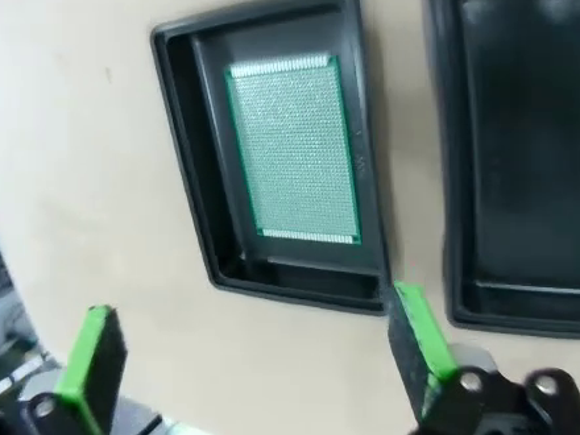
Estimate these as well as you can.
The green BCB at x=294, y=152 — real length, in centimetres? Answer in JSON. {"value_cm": 12.2}
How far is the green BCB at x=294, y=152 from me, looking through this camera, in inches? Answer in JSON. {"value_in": 11.8}
